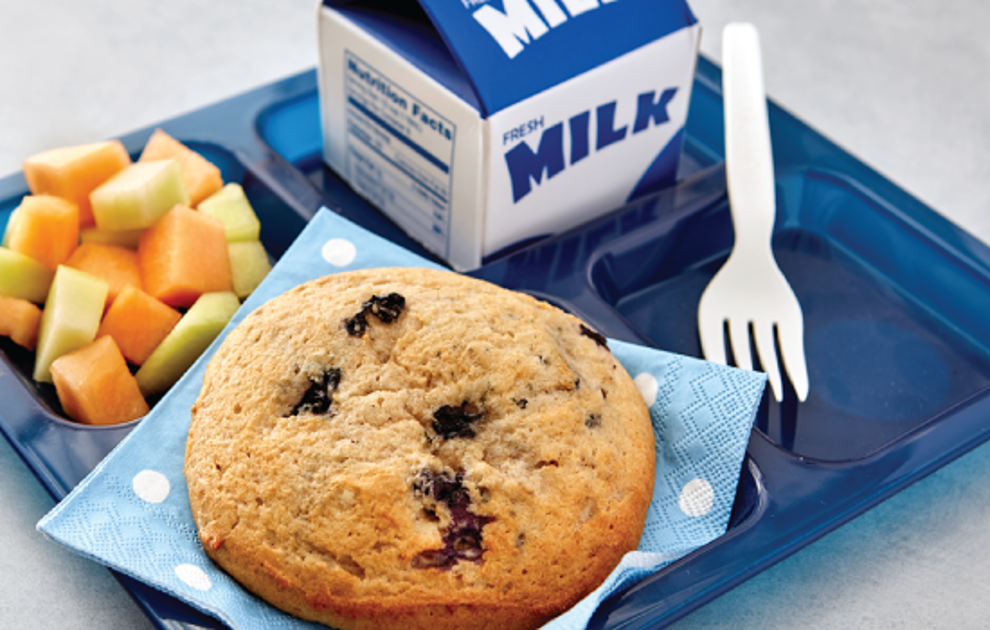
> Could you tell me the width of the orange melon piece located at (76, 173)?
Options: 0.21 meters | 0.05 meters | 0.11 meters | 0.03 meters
0.03 meters
